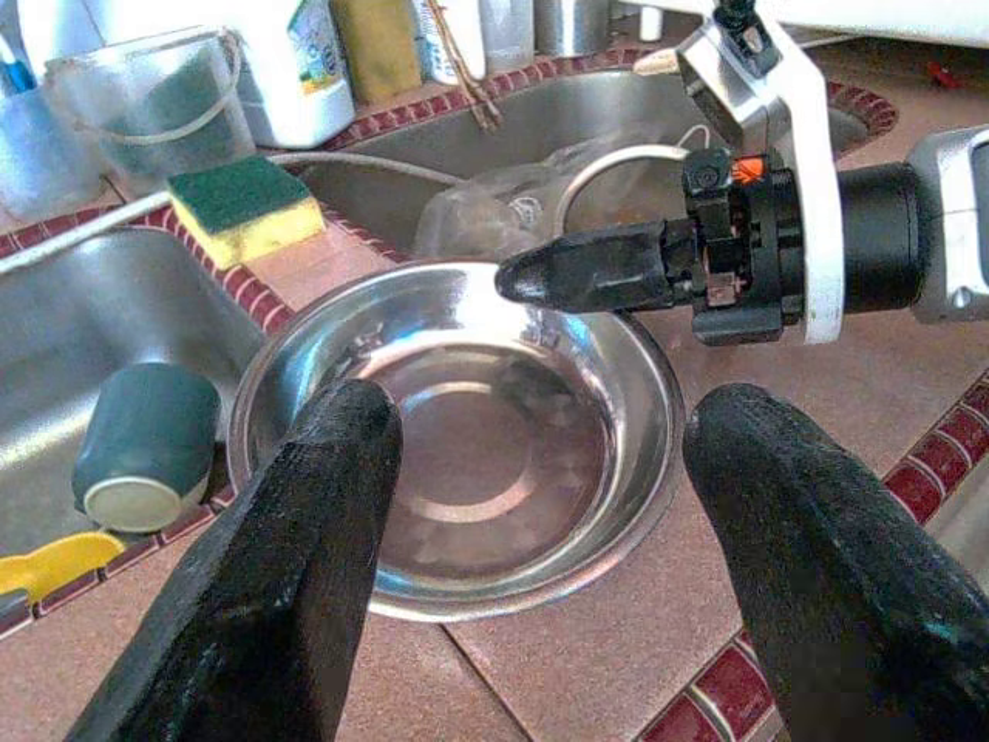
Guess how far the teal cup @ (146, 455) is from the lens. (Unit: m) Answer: Approximately 0.386 m.
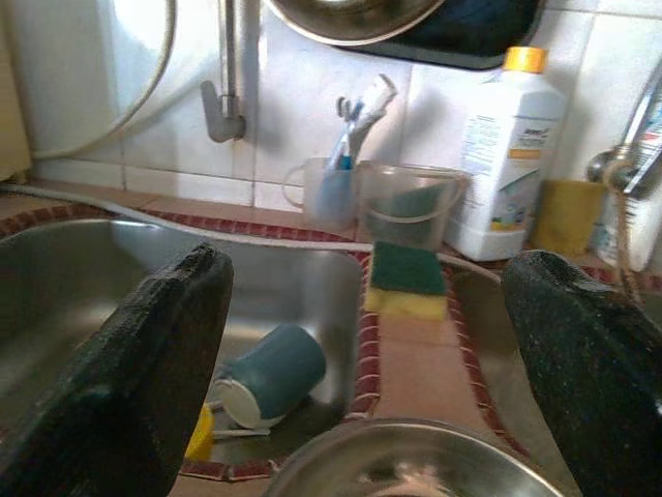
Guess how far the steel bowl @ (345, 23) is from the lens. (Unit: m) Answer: Approximately 0.439 m.
